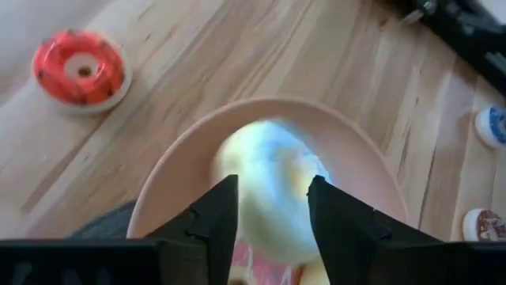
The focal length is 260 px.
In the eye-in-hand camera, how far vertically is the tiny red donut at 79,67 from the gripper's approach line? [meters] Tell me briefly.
Approximately 0.048 m up.
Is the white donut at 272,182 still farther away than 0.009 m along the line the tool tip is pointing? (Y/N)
Y
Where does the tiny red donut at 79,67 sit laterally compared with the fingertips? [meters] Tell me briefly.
About 0.110 m to the left, I think.
